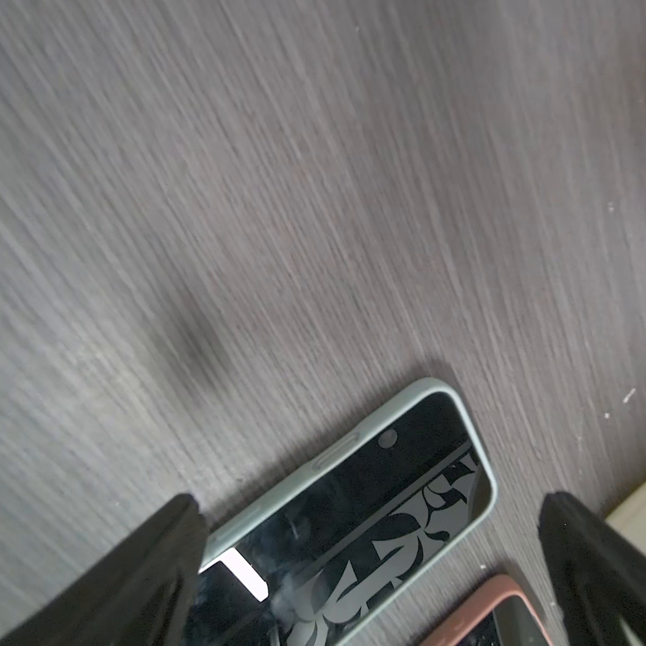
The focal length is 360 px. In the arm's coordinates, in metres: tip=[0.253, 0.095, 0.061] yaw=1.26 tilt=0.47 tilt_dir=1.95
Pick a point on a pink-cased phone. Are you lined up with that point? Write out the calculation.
Pink-cased phone: pixel (501, 586)
Spot straight below the gripper: (315, 430)
Gap right in the picture ≈ 0.093 m
Gap up in the picture ≈ -0.097 m
Picture right, in the arm's axes = (cos(yaw), sin(yaw)) = (cos(1.26), sin(1.26)) = (0.306, 0.952)
Picture up, in the arm's axes = (-sin(yaw), cos(yaw)) = (-0.952, 0.306)
Move = gap right × picture right + gap up × picture up = 0.093 × (0.306, 0.952) + (-0.097) × (-0.952, 0.306) = (0.121, 0.059) m
New position = tip + move = (0.253, 0.095) + (0.121, 0.059) = (0.374, 0.154) m
Length of the move = √(0.121² + 0.059²) = 0.135 m
Lined up (within 0.02 m)? 0.135 ≥ 0.02, so no
